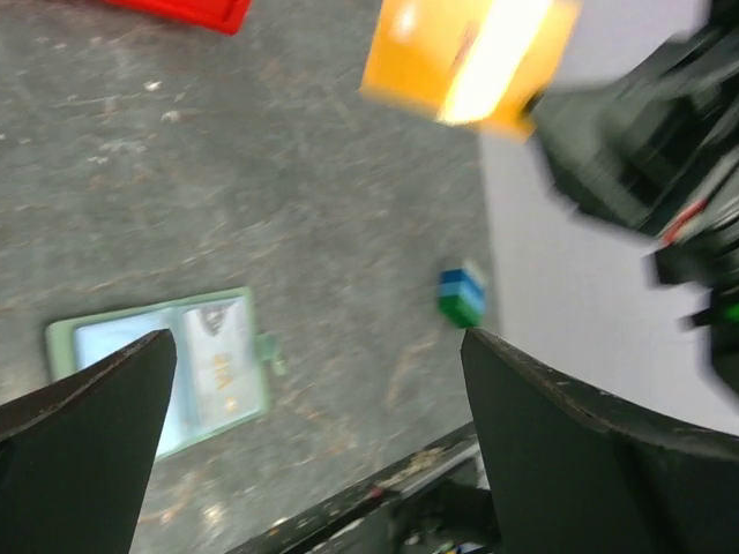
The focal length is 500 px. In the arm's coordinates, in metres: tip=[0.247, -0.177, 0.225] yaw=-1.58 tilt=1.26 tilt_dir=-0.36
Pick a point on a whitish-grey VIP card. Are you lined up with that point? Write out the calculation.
Whitish-grey VIP card: pixel (229, 397)
Spot straight below the gripper: (50, 365)
Offset right in the image ~ 0.126 m
Offset up in the image ~ -0.019 m
Image right, in the arm's axes = (cos(yaw), sin(yaw)) = (cos(-1.58), sin(-1.58)) = (-0.009, -1.000)
Image up, in the arm's axes = (-sin(yaw), cos(yaw)) = (1.000, -0.009)
Move = offset right * image right + offset up * image up = 0.126 * (-0.009, -1.000) + (-0.019) * (1.000, -0.009) = (-0.020, -0.126) m
New position = tip + move = (0.247, -0.177) + (-0.020, -0.126) = (0.227, -0.303) m
Distance to move = sqrt((-0.020)**2 + (-0.126)**2) = 0.128 m
Lined up (within 0.02 m)? 0.128 >= 0.02, so no
